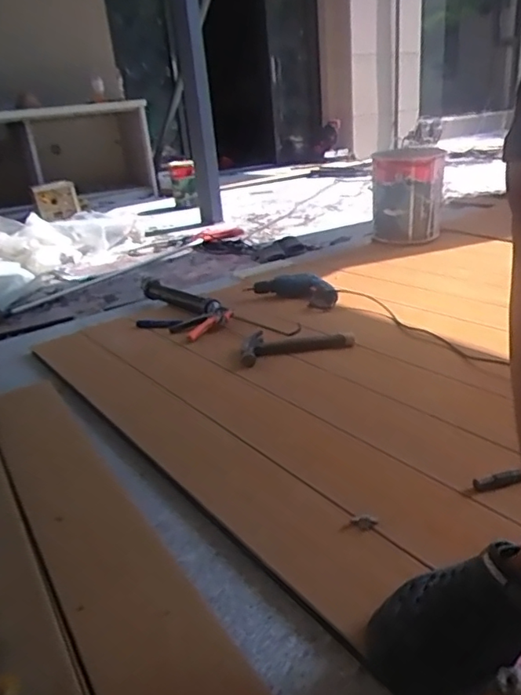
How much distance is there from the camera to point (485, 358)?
115.9 cm

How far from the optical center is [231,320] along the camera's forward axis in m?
1.438

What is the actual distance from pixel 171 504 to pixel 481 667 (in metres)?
0.504

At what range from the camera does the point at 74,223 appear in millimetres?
2674

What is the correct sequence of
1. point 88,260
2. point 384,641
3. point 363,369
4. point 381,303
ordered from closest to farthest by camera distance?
point 384,641 → point 363,369 → point 381,303 → point 88,260

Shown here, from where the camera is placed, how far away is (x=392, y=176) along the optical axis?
1984 millimetres

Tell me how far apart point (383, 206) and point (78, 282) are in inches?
47.45

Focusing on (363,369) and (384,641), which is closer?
(384,641)

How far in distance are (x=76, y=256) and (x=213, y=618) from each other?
2.116 m

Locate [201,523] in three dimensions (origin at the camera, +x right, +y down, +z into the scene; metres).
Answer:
(-0.091, 0.271, 0.840)

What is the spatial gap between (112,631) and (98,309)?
52.58 inches

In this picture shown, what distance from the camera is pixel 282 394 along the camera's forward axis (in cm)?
114.7

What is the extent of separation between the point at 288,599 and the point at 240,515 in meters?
0.177

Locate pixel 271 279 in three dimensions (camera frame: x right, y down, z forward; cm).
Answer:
(3.4, -21.8, 175.4)

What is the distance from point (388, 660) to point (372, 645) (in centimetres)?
2.1

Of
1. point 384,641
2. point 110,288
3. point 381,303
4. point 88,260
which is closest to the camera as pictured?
point 384,641

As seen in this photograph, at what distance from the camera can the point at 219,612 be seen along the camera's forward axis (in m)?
0.687

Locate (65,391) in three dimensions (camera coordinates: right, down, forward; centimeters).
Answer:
(-43.6, 9.7, 121.9)

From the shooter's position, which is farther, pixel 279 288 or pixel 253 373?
pixel 279 288

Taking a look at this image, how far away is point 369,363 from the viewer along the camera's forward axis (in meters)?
1.208

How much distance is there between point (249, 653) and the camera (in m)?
0.635

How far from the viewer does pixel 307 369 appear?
1212 millimetres

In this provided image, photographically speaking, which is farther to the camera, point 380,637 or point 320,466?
point 320,466
